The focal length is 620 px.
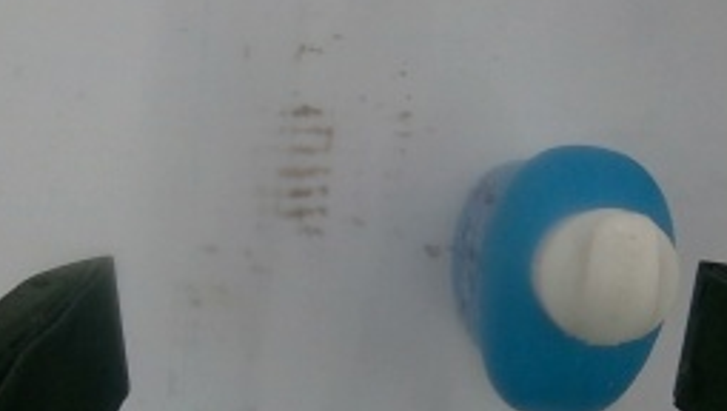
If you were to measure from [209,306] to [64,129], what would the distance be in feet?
0.445

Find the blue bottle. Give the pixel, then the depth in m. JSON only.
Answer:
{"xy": [565, 283], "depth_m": 0.148}

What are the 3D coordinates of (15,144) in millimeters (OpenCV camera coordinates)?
(-208, -37, 362)

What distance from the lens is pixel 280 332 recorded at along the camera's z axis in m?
0.346

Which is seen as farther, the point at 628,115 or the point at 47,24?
the point at 47,24

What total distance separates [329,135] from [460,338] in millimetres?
133

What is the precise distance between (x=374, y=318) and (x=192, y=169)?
0.438 feet

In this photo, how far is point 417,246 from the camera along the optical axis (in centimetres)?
34.1

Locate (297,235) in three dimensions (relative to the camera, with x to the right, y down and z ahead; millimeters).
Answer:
(-37, 17, 347)

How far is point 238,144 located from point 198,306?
96mm

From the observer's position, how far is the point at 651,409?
32.9cm

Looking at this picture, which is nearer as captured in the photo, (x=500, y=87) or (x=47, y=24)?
(x=500, y=87)

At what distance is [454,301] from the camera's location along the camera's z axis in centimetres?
33.8

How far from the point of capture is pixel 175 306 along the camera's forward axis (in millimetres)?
352

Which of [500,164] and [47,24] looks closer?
[500,164]

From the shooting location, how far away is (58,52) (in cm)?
36.1

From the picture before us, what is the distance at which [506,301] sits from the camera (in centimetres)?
17.3

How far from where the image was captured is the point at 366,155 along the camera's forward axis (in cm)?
34.4
